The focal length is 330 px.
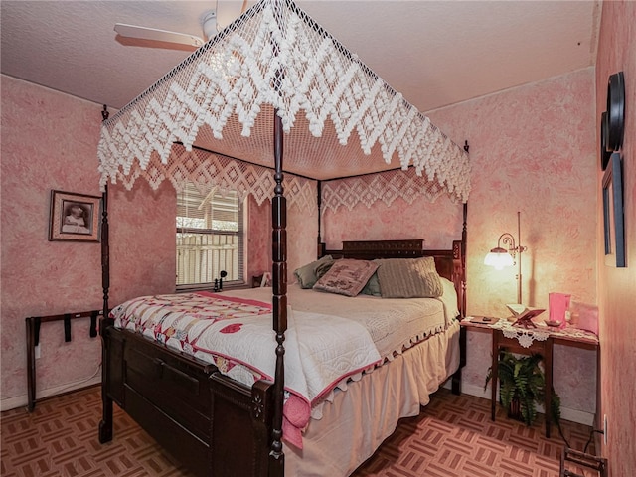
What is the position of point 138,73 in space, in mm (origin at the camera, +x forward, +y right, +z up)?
(2672, -1467, 1353)

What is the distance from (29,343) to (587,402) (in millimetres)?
4428

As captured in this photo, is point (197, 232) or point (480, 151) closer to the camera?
point (480, 151)

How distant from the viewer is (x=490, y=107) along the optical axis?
119 inches

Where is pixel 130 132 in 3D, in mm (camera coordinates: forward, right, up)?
(1884, -1080, 610)

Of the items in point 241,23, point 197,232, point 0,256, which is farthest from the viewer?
point 197,232

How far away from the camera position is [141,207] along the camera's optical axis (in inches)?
133

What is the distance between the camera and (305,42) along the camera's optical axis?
3.98ft

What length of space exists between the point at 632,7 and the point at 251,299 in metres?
2.42

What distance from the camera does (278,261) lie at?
1.27m

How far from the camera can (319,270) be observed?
3.49 metres

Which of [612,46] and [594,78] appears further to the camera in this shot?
[594,78]

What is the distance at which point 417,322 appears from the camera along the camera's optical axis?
235 centimetres

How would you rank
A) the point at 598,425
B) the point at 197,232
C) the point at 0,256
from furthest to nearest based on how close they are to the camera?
1. the point at 197,232
2. the point at 0,256
3. the point at 598,425

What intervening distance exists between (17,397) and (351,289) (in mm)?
2920

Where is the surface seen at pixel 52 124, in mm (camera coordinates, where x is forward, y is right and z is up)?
(2861, -2328, 996)

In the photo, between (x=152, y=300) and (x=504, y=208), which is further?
(x=504, y=208)

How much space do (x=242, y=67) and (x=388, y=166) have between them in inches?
95.1

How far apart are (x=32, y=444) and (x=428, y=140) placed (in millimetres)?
3321

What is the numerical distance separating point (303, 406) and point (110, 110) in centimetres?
340

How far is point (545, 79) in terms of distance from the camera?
275 cm

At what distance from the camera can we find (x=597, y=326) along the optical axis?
228cm

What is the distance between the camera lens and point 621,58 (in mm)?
1038
